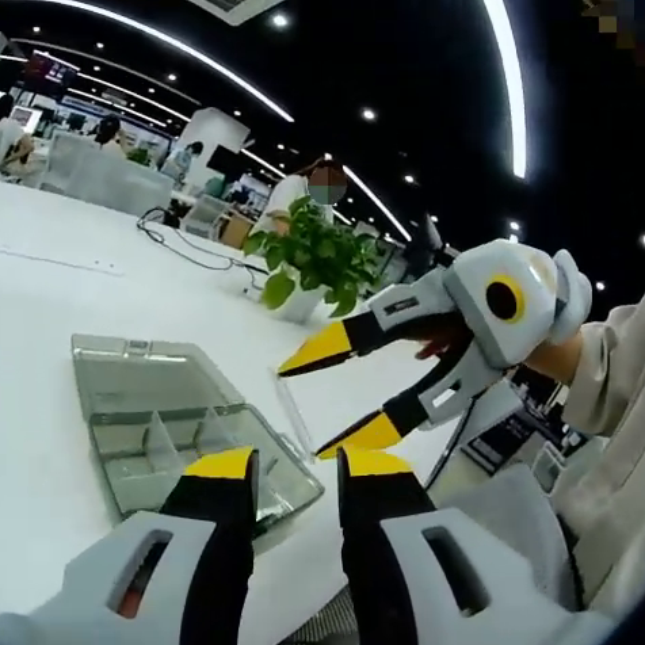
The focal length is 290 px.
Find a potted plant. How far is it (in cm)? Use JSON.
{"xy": [320, 259], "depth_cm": 67.4}
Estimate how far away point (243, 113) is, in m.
4.43
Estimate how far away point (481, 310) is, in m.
0.15
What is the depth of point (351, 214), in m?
5.56
